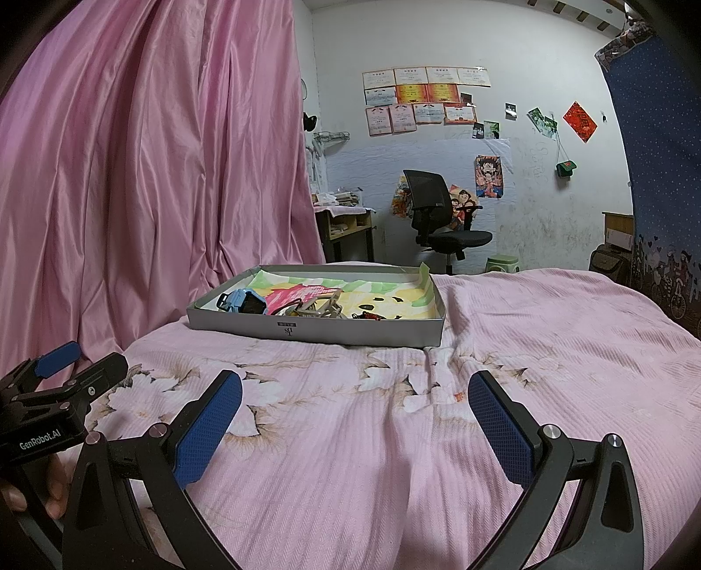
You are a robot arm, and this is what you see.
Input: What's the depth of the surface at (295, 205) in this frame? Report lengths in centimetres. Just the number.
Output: 114.0
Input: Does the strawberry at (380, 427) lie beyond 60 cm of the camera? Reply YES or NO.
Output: No strawberry in this image
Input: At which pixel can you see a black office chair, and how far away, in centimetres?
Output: (438, 219), 186.2 cm
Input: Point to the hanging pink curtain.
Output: (144, 167)
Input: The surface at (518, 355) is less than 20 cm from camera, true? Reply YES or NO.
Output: NO
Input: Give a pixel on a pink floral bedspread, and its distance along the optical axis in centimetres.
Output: (503, 350), 26.4 cm
